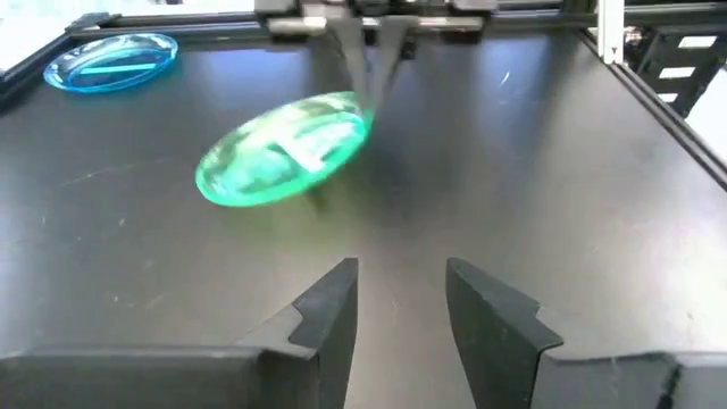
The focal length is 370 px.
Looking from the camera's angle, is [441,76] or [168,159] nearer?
[168,159]

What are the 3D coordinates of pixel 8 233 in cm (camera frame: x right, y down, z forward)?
(-28.1, 2.0, 28.5)

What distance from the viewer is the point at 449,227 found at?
0.271m

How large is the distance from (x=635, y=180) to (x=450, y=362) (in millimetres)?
226

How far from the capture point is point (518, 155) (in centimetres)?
32.6

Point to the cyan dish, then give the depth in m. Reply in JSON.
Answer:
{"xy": [114, 60], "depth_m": 0.474}

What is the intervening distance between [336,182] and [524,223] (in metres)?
0.151

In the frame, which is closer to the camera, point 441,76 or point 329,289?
point 329,289

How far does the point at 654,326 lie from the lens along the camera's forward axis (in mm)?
214

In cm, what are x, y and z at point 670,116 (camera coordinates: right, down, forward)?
(29.7, -8.9, 35.5)

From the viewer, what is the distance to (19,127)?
1.281 ft

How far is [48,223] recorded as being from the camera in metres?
0.291

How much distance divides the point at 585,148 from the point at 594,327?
0.180m

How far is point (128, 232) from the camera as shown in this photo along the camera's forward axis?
281mm

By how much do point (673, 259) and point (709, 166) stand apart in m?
0.120

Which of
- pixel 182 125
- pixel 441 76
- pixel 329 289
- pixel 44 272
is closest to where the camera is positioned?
pixel 329 289

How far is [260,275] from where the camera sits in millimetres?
249

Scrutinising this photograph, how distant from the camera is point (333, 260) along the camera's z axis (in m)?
0.256
